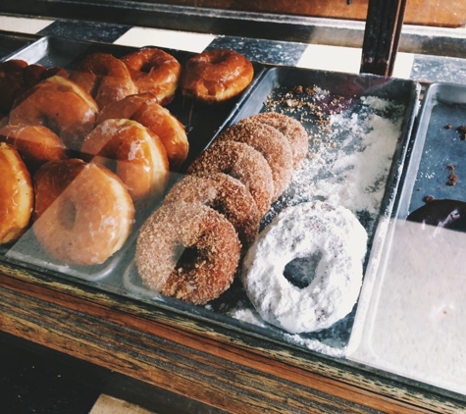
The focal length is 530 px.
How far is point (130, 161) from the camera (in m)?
0.488
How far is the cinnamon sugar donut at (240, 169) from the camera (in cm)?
48.7
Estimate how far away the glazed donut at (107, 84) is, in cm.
61.5
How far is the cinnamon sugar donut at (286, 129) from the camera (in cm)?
55.5
